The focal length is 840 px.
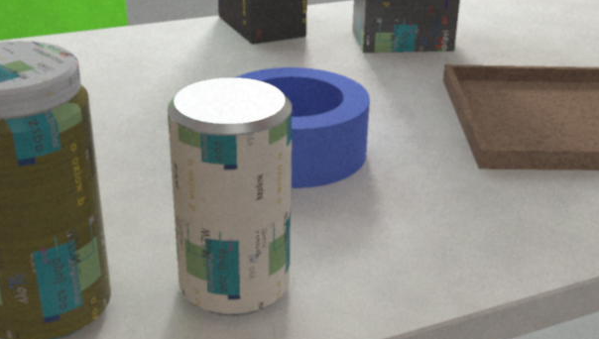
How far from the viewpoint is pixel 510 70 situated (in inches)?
30.92

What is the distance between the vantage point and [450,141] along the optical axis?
0.683 metres

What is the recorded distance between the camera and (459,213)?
0.584 m

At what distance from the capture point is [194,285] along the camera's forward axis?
18.72 inches

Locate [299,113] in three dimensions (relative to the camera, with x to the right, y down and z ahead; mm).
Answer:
(0, -46, 687)

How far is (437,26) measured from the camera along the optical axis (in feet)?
2.789

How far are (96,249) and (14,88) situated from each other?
0.348ft

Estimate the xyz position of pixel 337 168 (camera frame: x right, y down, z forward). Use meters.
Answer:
(0.028, -0.001, 0.615)

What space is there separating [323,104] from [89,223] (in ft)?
0.907

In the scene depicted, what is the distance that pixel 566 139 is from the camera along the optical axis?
26.91 inches

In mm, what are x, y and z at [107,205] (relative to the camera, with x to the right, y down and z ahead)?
(-133, 25, 586)

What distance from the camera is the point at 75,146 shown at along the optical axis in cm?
41.9

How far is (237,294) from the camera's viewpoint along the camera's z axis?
18.51 inches

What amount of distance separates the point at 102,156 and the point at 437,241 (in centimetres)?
26.8

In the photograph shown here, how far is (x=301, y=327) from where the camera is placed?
0.473 meters
